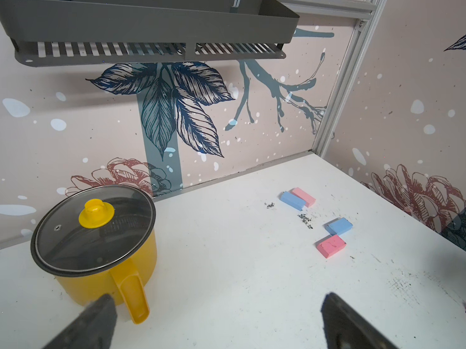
I need to move sideways to line up with the yellow pot at (94,244), and the move is 17.2 centimetres to the left.
The yellow pot at (94,244) lies ahead of the gripper tips, along the gripper axis, by 16.6 centimetres.
